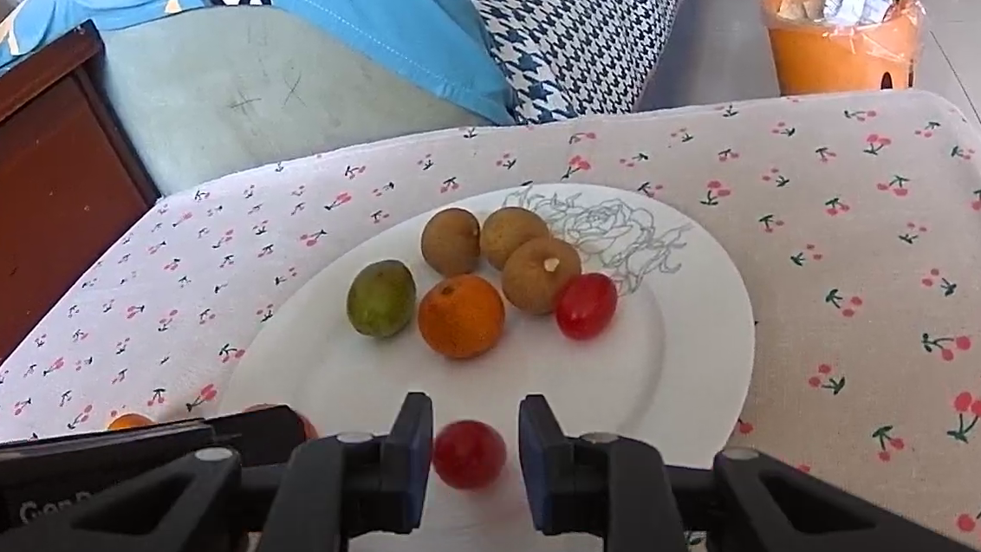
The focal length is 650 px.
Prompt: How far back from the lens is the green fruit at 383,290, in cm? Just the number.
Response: 26

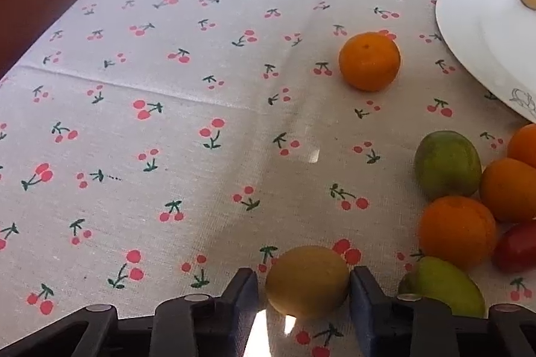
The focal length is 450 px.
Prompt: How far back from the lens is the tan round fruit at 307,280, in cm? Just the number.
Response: 15

